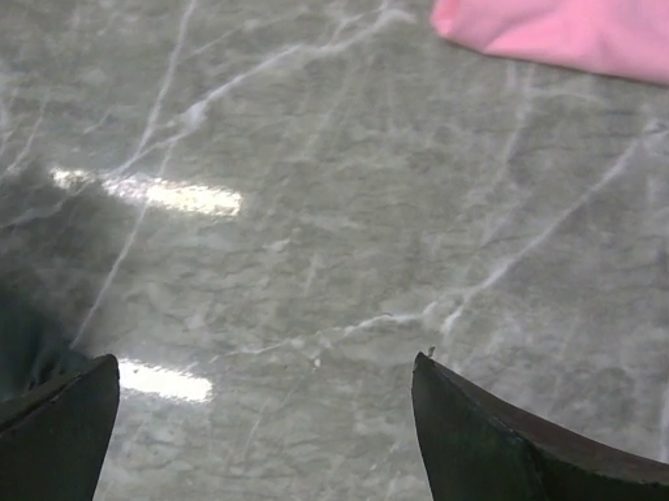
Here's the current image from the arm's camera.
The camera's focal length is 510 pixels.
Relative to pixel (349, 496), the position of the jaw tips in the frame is higher.
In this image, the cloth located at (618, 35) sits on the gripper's right.
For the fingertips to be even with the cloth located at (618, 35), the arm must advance 0.220 meters.
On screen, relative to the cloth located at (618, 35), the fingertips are lower.
